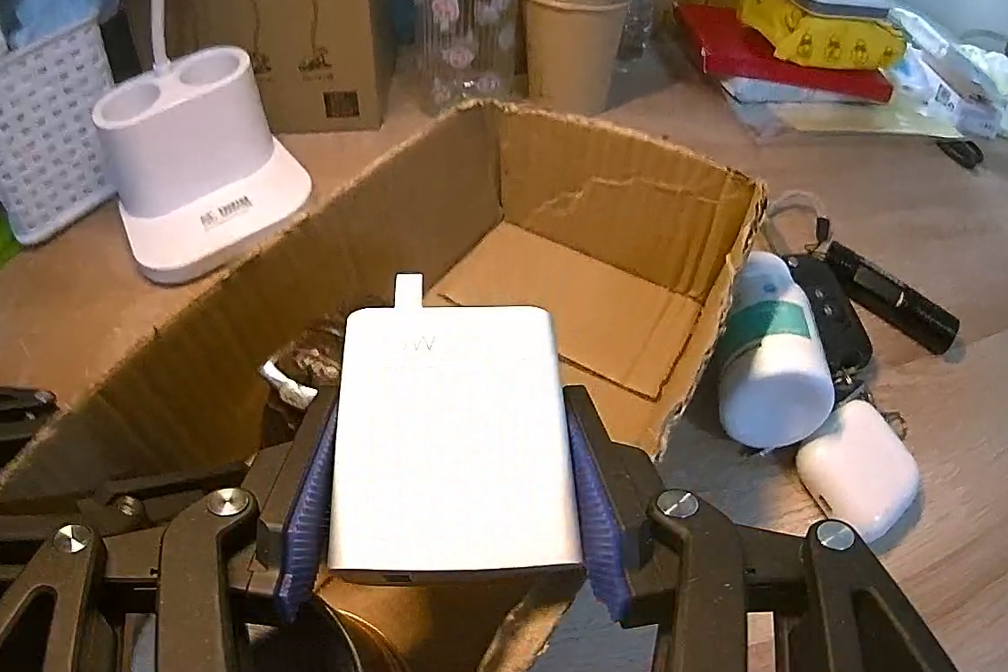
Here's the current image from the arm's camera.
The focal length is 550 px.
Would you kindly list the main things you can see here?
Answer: I can see a white block held in a gripper, an open cardboard box, a white bottle, a rounded white case, a black key fob, a black cylinder, a white two-holed stand, a woven basket, a tan cup and a yellow packet.
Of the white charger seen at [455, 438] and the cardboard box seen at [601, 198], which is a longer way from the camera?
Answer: The cardboard box
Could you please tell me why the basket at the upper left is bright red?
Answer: The basket at the upper left is actually white or pale grey, not bright red.
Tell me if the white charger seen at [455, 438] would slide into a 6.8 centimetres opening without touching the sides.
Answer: Yes
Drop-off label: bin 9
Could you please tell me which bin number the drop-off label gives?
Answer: Bin 9.
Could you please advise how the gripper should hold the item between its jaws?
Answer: Gently but firmly, by its sides.
